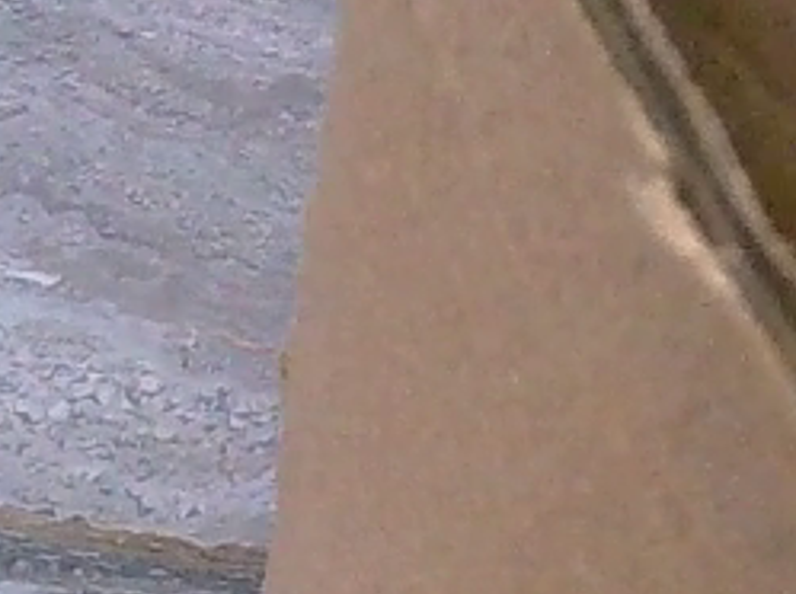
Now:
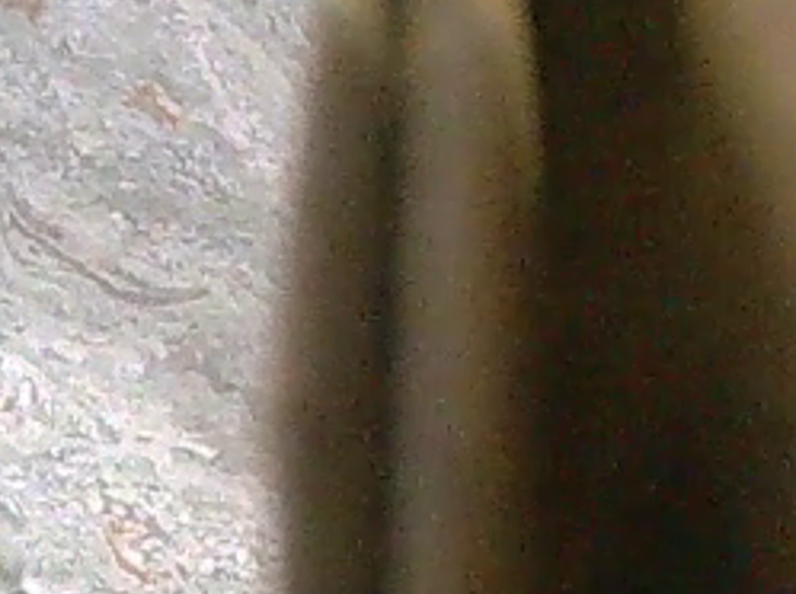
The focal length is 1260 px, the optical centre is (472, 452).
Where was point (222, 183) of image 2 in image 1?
[33, 0]
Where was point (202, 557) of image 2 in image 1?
[52, 400]
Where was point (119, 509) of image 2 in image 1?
out of view
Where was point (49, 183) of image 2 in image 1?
out of view
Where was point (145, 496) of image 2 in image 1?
out of view
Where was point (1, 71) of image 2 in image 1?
out of view
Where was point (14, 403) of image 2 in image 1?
out of view
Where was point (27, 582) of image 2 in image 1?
out of view
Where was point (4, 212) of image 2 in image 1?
out of view
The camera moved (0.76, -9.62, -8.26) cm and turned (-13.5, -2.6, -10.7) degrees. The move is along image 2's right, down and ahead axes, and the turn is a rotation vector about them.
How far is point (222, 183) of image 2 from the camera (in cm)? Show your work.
In image 1: (33, 0)
Lens distortion: small
Corrected for the turn = (33, 0) rotated by (13.5, 2.6, 10.7) degrees = (174, -444)
Parallax in y = -444 - 183 = -627 px
Pixels from centre = -444 - 452 = -896 px
Depth = (focal length * move down - pixels from centre * move ahead) / parallax = (1260 * (-9.62) - (-896) * (-8.26)) / (-627) = (-12121.2 - 7400.96) / (-627) = -19522.16 / (-627) = 31.1 cm
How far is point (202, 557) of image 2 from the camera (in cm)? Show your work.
In image 1: (52, 400)
Lens distortion: small
Corrected for the turn = (52, 400) rotated by (13.5, 2.6, 10.7) degrees = (143, 23)
Parallax in y = 23 - 557 = -534 px
Pixels from centre = 23 - 452 = -429 px
Depth = (focal length * move down - pixels from centre * move ahead) / parallax = (1260 * (-9.62) - (-429) * (-8.26)) / (-534) = (-12121.2 - 3543.54) / (-534) = -15664.74 / (-534) = 29.3 cm
